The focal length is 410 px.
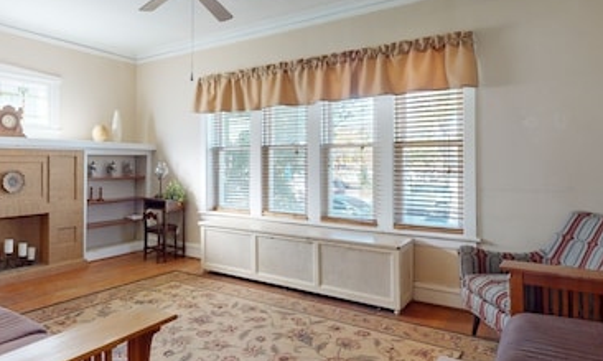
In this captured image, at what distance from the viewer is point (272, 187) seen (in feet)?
14.5

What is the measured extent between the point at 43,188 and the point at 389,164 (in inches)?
142

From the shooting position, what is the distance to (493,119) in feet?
10.4

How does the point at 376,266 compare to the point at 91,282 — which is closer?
the point at 376,266

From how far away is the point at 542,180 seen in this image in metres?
3.02

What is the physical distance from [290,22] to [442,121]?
1.82 m

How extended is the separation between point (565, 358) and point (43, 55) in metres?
5.36

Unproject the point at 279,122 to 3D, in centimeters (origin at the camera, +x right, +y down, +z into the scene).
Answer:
(-24, -62, 431)

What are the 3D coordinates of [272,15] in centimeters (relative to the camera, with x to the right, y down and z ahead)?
(-30, -167, 405)

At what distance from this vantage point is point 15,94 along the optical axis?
4370 mm

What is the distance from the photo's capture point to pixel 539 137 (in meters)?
3.02

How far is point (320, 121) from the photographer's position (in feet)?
13.2

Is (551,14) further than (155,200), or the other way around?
(155,200)

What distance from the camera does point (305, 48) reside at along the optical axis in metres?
4.03

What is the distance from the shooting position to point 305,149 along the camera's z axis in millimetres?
4136

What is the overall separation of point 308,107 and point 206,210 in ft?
5.90

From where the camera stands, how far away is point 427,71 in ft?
10.9

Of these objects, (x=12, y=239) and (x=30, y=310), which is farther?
(x=12, y=239)

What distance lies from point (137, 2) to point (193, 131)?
5.54 feet

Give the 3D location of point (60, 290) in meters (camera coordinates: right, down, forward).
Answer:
(-2.22, 1.00, 3.75)

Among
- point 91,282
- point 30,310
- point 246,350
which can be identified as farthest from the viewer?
point 91,282

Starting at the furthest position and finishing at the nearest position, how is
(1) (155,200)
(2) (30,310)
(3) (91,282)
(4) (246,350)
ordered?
(1) (155,200) > (3) (91,282) > (2) (30,310) > (4) (246,350)

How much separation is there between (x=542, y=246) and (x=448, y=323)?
88 centimetres
